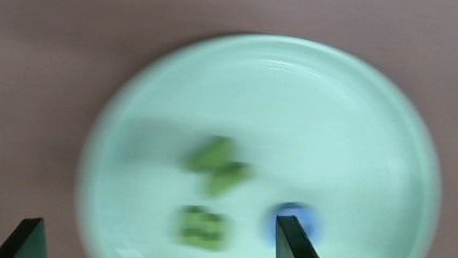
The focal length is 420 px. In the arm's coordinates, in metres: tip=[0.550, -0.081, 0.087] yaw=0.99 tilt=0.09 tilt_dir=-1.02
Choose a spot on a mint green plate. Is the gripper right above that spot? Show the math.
Mint green plate: at (332, 139)
Going straight down, the gripper lands at: (174, 145)
Error right in the picture: about 0.093 m
Error up in the picture: about 0.004 m
Picture right, in the arm's axes = (cos(yaw), sin(yaw)) = (cos(0.99), sin(0.99)) = (0.549, 0.836)
Picture up, in the arm's axes = (-sin(yaw), cos(yaw)) = (-0.836, 0.549)
Move = error right * picture right + error up * picture up = 0.093 * (0.549, 0.836) + 0.004 * (-0.836, 0.549) = (0.048, 0.080) m
Goal = tip + move = (0.550, -0.081) + (0.048, 0.080) = (0.598, -0.001) m
Distance to move = sqrt(0.048^2 + 0.080^2) = 0.093 m
Lined up (within 0.02 m)? 0.093 >= 0.02, so no
